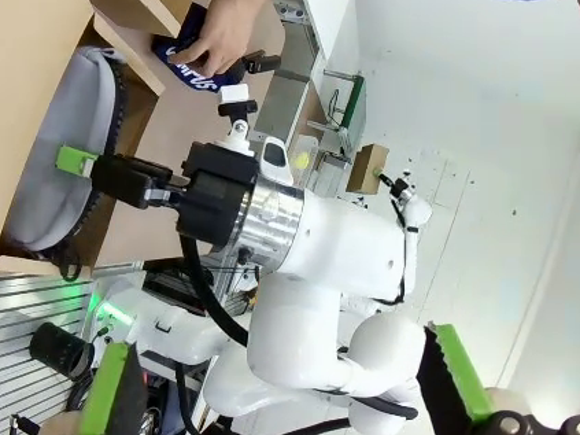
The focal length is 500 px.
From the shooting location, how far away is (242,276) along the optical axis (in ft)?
7.077

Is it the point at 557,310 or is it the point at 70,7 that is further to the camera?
the point at 557,310

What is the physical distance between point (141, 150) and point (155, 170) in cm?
32.5

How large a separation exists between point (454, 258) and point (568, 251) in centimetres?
88.4

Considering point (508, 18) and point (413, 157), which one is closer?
point (508, 18)

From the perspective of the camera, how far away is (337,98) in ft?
7.905

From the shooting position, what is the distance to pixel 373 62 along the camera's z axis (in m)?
3.851

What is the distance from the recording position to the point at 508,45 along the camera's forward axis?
300.5 centimetres

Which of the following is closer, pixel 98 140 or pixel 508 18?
pixel 98 140

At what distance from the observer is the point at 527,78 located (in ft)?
10.751

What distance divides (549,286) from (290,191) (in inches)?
138.83

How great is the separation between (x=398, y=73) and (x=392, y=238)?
11.873ft

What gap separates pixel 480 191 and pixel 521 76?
93.9 centimetres

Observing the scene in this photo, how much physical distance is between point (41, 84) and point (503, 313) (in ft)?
12.439

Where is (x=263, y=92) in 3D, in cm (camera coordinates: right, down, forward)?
(-6.1, -30.4, 118.8)

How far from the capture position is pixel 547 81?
10.464 feet

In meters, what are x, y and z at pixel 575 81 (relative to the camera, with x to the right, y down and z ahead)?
(2.026, -0.951, 3.036)

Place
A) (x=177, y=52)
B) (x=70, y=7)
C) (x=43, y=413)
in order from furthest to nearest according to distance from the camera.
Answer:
(x=43, y=413), (x=177, y=52), (x=70, y=7)

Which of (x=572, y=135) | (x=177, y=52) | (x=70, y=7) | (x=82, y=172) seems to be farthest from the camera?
(x=572, y=135)

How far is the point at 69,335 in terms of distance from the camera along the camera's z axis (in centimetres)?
86.4

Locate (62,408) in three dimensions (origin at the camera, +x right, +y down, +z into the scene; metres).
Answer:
(-0.521, 0.443, 1.009)

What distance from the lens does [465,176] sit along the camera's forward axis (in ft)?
12.120

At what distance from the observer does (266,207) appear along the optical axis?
44.4cm
